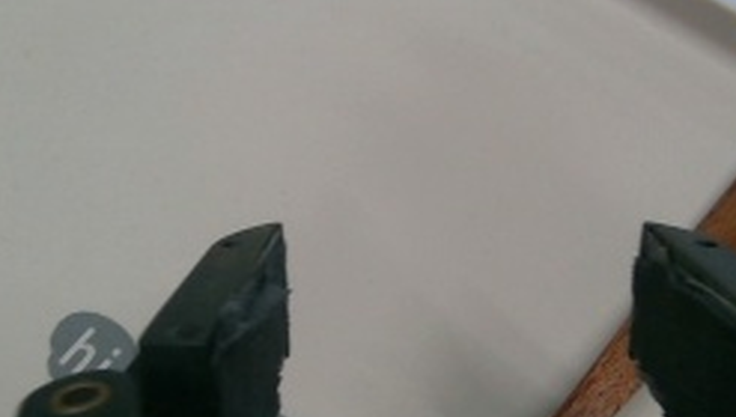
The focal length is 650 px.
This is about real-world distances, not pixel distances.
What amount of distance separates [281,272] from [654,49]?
144 mm

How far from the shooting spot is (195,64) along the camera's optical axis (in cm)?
19.3

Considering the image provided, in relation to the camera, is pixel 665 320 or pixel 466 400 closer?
pixel 665 320

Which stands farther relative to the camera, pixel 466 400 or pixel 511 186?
pixel 511 186

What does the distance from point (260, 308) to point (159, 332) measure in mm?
14

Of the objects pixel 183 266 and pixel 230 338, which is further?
pixel 183 266

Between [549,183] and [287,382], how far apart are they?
0.269 ft

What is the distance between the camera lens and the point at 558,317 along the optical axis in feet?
0.48

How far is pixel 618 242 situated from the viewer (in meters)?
0.16

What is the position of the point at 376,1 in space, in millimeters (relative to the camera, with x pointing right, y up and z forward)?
(3, 63, 201)

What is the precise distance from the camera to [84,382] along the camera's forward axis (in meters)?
0.07

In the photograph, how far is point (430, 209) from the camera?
0.16m

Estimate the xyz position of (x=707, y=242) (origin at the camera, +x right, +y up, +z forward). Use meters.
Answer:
(0.048, -0.005, 0.088)

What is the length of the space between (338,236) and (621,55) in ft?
0.32

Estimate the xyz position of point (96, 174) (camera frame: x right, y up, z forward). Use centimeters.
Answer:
(-7.2, 0.9, 17.7)

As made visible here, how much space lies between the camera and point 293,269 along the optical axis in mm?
159

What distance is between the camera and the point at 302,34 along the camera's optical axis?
0.20 metres

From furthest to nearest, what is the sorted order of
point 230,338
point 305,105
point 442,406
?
point 305,105 → point 442,406 → point 230,338

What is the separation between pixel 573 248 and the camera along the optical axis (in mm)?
156

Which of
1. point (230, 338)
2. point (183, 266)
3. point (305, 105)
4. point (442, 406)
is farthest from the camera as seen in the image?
point (305, 105)

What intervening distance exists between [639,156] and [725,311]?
0.337 feet

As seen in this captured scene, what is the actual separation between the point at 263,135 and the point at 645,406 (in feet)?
0.38

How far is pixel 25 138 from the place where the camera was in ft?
0.60
